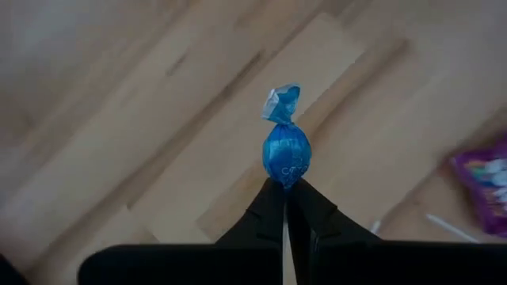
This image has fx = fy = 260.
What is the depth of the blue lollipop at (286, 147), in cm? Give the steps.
Physical size: about 3.8 cm
Edge pixels: (285, 85), (287, 189)
Apparent size = sqrt((287 - 285)^2 + (189 - 85)^2) = 104 px
Depth = focal length * physical size / apparent size = 260 * 3.8 / 104 = 9.5 cm
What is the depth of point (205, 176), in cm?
18.6
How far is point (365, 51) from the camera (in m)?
0.178
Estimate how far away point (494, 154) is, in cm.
16.6
